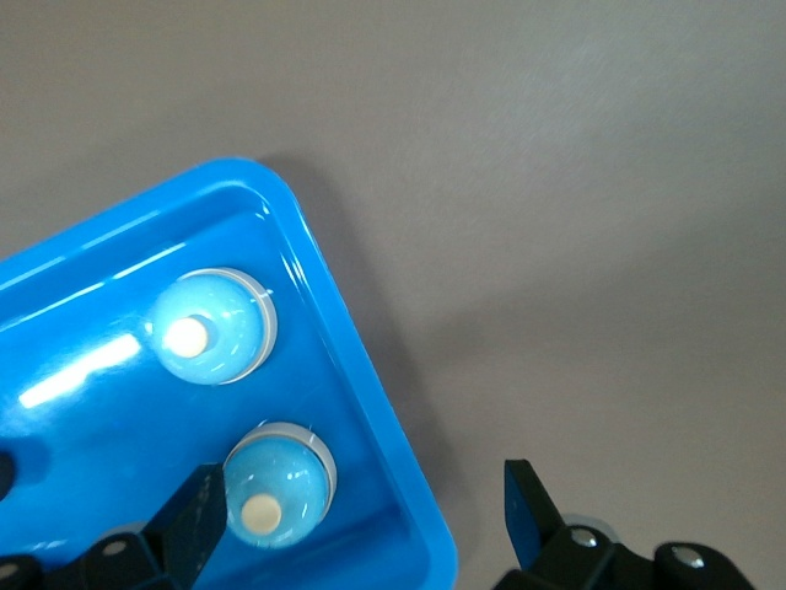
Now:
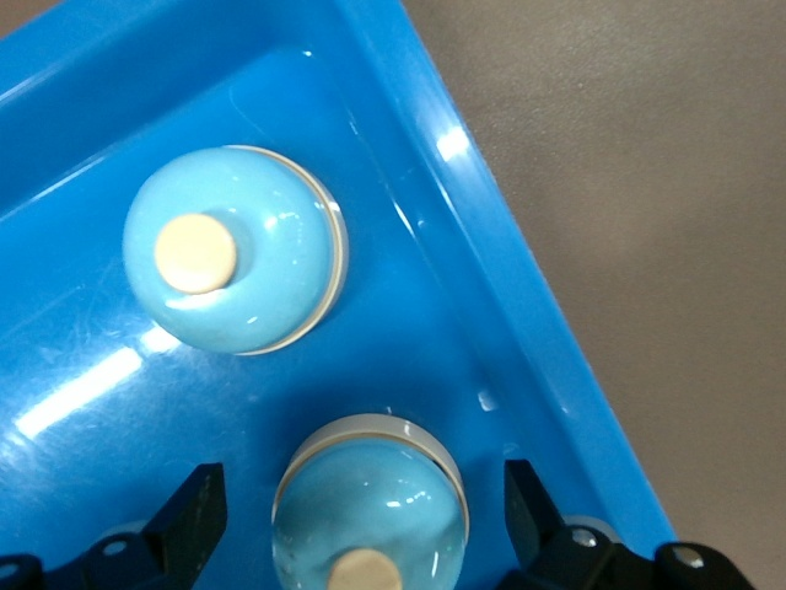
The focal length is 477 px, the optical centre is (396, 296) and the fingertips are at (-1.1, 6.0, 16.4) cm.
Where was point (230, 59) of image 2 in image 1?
[213, 218]
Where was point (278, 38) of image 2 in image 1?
[241, 208]
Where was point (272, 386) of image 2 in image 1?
[228, 403]
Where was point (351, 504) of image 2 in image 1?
[262, 471]
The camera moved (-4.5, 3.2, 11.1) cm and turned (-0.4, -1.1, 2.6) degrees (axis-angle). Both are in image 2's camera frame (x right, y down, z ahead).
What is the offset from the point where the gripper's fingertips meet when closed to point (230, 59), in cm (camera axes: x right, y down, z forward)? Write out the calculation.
Same point in image 1: (213, 218)
Lens distortion: small
Without the rotation = (213, 218) rotated by (0.4, 1.1, -2.6) degrees = (220, 223)
Parallax in y = 223 - 59 = 164 px
Pixels from centre = 223 - 296 = -73 px
Depth = (focal length * move down - pixels from centre * move ahead) / parallax = (477 * 3.2 - (-73) * 11.1) / 164 = (1526.4 - (-810.3)) / 164 = 2336.7 / 164 = 14.2 cm
Right of the camera = (x - centre x) * depth / focal length = (230 - 396) * 14.2 / 477 = -4.9 cm
Down from the camera = (y - centre y) * depth / focal length = (59 - 296) * 14.2 / 477 = -7.1 cm
From the fingertips = (right, down, depth) - fingertips = (-4.9, -7.1, 14.2) - (-1.1, 6.0, 16.4) = (-3.8, -13.1, -2.2) cm
Would the fingertips close on that exact spot? no
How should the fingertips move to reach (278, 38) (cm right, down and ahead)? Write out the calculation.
Same point in image 1: (241, 208)
Lens distortion: small
Without the rotation = (241, 208) rotated by (0.4, 1.1, -2.6) degrees = (247, 212)
Parallax in y = 212 - 38 = 174 px
Pixels from centre = 212 - 296 = -84 px
Depth = (focal length * move down - pixels from centre * move ahead) / parallax = (477 * 3.2 - (-84) * 11.1) / 174 = (1526.4 - (-932.4)) / 174 = 2458.8 / 174 = 14.1 cm
Right of the camera = (x - centre x) * depth / focal length = (278 - 396) * 14.1 / 477 = -3.5 cm
Down from the camera = (y - centre y) * depth / focal length = (38 - 296) * 14.1 / 477 = -7.6 cm
From the fingertips = (right, down, depth) - fingertips = (-3.5, -7.6, 14.1) - (-1.1, 6.0, 16.4) = (-2.4, -13.6, -2.3) cm
Would the fingertips close on that exact spot? no
